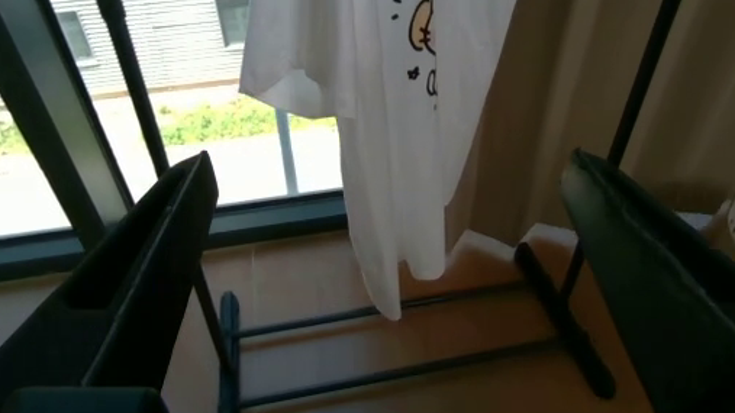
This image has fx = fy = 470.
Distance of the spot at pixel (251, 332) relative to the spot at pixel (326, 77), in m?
Around 0.834 m.
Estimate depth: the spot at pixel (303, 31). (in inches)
Around 15.4 in.
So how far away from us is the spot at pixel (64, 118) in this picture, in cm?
Around 91.7 cm.
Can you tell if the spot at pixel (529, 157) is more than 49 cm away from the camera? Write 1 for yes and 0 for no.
1
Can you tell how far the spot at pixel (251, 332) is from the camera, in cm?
Around 111.0 cm.
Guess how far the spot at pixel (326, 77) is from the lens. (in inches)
Around 16.6 in.
